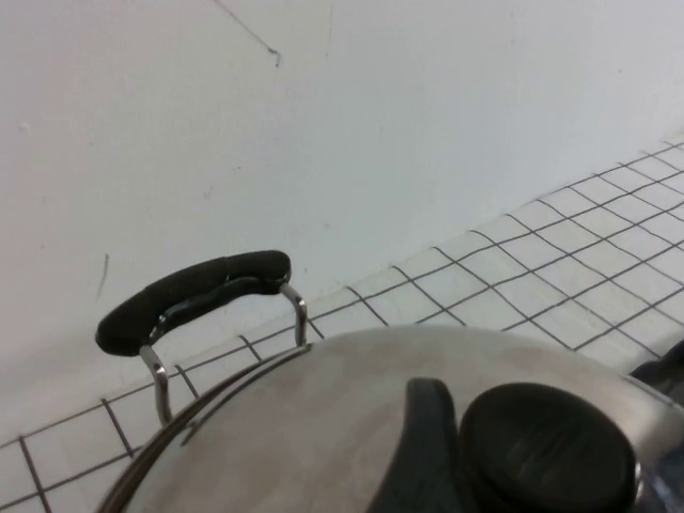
Which is closer to the camera if you compare the point at (604, 207) and the point at (26, 152)? Use a full sentence.
=> Checking the point at (604, 207) against the point at (26, 152), the one with less depth is the point at (26, 152).
Which is closer to the camera if you compare the point at (314, 136) and the point at (432, 206)? Use a full sentence.
=> Checking the point at (314, 136) against the point at (432, 206), the one with less depth is the point at (314, 136).
Which is closer to the camera if you compare the point at (300, 129) and the point at (498, 263)? Use a full sentence.
=> Checking the point at (300, 129) against the point at (498, 263), the one with less depth is the point at (300, 129).
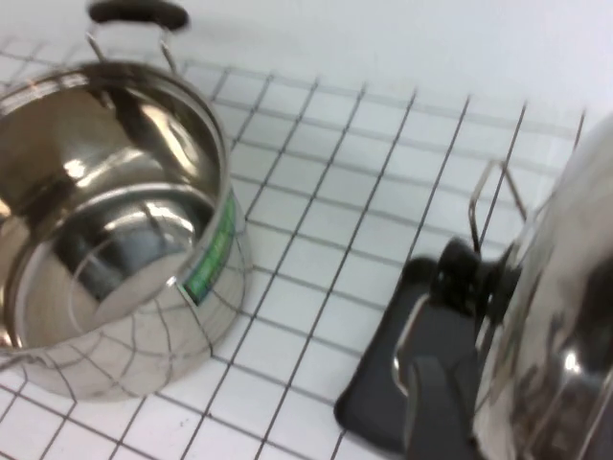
Which is closer to the camera if you compare the tray seen at (383, 384) and the point at (227, 278)? Use a full sentence.
=> Checking the tray seen at (383, 384) against the point at (227, 278), the one with less depth is the tray seen at (383, 384).
Which is closer to the camera if you compare the point at (59, 389) and the point at (464, 165)? Use a full sentence.
=> Checking the point at (59, 389) against the point at (464, 165), the one with less depth is the point at (59, 389).
